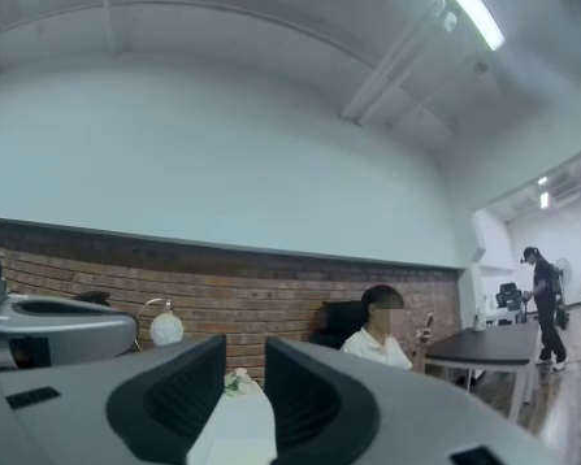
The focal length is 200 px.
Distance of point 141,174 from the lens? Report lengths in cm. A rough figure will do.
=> 78 cm
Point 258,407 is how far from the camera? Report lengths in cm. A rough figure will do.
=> 58 cm
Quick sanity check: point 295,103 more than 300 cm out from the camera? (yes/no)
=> no
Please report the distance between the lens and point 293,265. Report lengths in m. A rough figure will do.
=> 1.16 m
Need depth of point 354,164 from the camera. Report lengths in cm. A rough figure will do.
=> 157 cm
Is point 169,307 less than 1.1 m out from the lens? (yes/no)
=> yes
